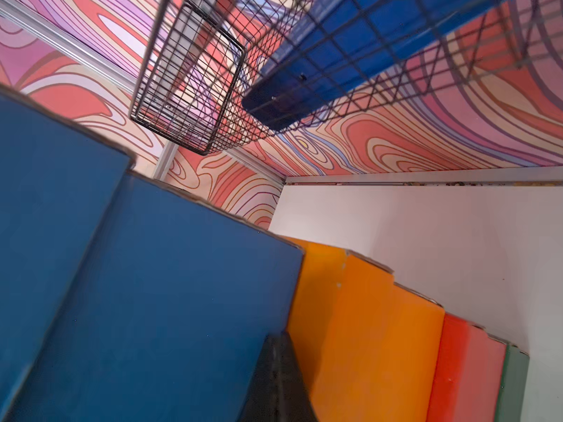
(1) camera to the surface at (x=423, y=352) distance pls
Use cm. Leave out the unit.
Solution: 14.2
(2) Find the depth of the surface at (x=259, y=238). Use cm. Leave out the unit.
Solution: 9.0
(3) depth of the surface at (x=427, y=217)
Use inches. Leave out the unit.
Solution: 16.8
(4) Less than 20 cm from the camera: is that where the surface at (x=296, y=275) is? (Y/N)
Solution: Y.
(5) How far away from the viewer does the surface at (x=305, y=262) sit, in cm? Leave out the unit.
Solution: 10.3
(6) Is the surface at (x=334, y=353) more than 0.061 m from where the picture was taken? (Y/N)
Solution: Y.
